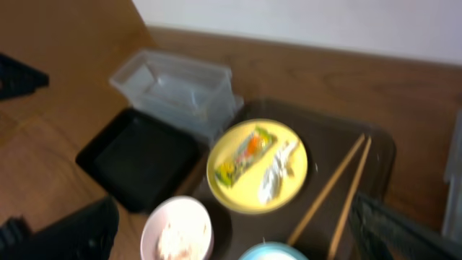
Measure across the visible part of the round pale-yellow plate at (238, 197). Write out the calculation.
Physical size ~ 18.7 cm
Edges: (221, 202), (293, 131)
Size in the image = sqrt((293 - 221)**2 + (202 - 131)**2) = 101 px
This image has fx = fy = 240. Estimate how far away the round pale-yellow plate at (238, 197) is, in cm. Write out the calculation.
Distance from the camera = focal length * physical size / size in the image = 240 * 18.7 / 101 = 44.4 cm
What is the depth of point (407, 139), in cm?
40.1
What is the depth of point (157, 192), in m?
0.431
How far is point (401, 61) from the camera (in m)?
0.502
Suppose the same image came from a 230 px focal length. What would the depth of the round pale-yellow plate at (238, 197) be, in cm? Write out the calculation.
Distance from the camera = focal length * physical size / size in the image = 230 * 18.7 / 101 = 42.6 cm
